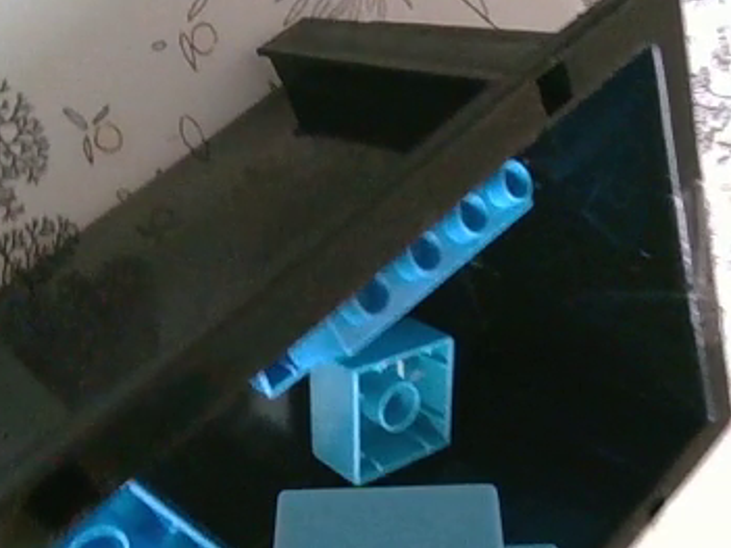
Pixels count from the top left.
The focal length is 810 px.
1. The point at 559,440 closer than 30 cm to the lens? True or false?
True.
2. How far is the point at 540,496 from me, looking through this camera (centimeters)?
19.5
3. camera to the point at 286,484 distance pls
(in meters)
0.208
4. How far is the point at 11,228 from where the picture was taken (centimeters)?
15.8
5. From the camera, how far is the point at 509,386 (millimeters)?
227
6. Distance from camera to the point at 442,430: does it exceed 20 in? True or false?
False.
